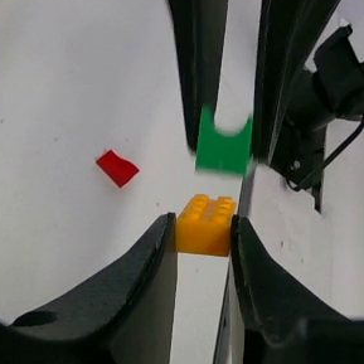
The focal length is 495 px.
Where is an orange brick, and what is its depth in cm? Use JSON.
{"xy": [205, 225], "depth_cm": 13.3}
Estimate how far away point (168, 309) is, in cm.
8.0
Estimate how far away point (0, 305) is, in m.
0.33
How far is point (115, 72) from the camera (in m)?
0.48
